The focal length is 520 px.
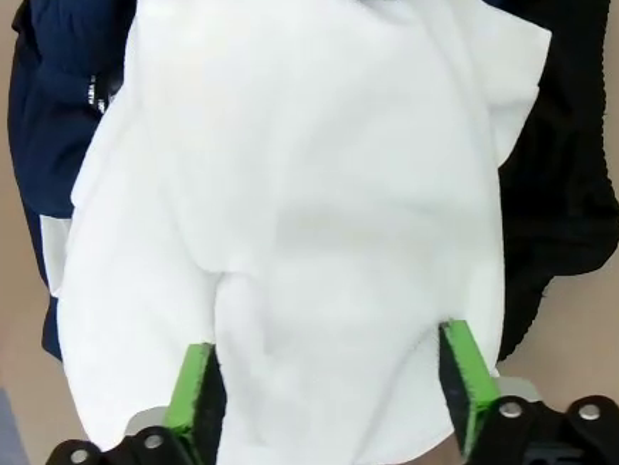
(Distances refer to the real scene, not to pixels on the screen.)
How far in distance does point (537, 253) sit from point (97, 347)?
186 millimetres

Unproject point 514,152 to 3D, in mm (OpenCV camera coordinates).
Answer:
(87, -33, 205)

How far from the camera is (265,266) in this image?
0.164m

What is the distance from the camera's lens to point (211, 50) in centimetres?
15.9

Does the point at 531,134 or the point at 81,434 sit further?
the point at 81,434

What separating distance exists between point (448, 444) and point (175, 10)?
0.887ft

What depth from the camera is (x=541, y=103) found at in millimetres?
192

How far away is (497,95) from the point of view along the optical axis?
179 mm

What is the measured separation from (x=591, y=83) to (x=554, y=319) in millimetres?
134

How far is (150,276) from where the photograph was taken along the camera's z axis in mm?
179

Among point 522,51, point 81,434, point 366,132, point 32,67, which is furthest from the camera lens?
point 81,434

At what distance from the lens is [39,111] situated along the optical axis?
0.202 meters

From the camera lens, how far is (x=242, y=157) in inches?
6.39

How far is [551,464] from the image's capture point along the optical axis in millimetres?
91

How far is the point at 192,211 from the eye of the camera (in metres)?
0.167

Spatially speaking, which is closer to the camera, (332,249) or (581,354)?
(332,249)

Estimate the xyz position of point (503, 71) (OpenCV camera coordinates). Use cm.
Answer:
(7.2, -6.0, 17.7)

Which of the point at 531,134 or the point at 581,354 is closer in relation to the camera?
the point at 531,134

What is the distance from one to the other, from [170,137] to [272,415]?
0.102m

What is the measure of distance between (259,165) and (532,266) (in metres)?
0.125

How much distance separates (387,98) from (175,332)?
0.108 m

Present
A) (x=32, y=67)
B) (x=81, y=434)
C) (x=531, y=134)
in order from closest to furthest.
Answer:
1. (x=531, y=134)
2. (x=32, y=67)
3. (x=81, y=434)

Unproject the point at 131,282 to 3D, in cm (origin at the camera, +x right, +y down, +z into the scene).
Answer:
(-6.6, 1.9, 18.2)
